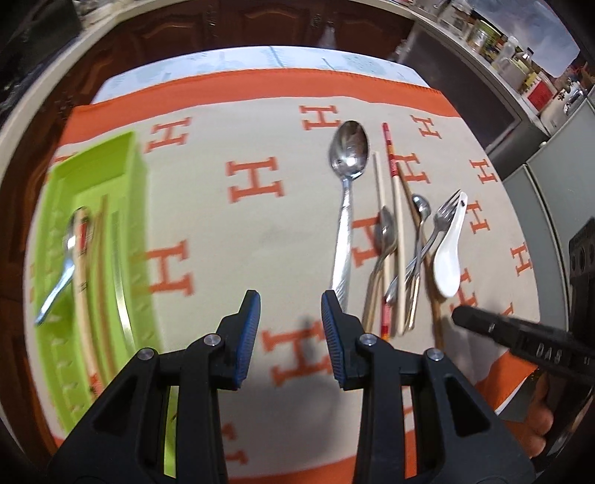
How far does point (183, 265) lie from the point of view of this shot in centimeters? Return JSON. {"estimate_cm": 16.4}
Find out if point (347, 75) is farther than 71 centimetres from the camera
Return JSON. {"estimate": false}
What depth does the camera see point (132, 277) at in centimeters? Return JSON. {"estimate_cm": 12.4}
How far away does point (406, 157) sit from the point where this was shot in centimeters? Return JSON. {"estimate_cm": 23.8}
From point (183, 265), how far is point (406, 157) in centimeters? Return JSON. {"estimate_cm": 26.1}
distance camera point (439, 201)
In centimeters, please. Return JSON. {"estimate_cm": 22.1}
